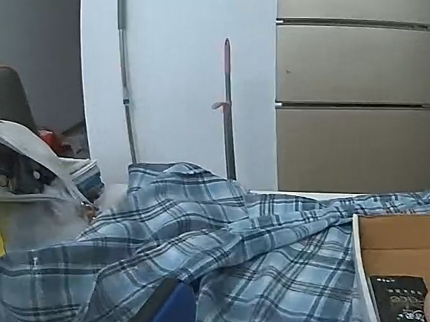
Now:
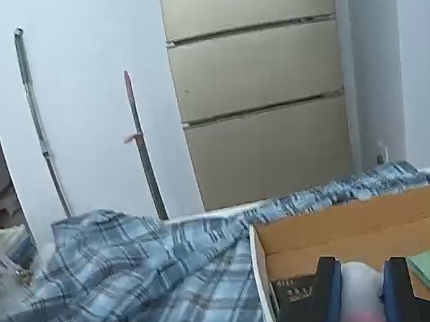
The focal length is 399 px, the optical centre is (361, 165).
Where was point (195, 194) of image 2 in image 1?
[272, 174]
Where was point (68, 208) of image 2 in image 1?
[137, 159]
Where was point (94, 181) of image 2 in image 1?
[170, 138]
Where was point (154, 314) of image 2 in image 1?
[228, 282]
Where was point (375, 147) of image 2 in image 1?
out of view
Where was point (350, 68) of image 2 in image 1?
out of view
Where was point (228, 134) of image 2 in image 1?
[320, 123]
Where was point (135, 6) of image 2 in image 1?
out of view
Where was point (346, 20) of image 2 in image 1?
out of view
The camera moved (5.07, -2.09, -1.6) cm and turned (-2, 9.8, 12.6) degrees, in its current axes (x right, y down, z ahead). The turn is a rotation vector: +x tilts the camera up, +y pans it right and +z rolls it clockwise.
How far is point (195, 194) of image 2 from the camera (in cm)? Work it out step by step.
Match in image 1: (272, 174)
Lens distortion: too large to triangulate
Estimated depth ≈ 167.1 cm
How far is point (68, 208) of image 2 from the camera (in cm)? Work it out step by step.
Match in image 1: (137, 159)
Lens distortion: too large to triangulate
Estimated depth ≈ 144.0 cm
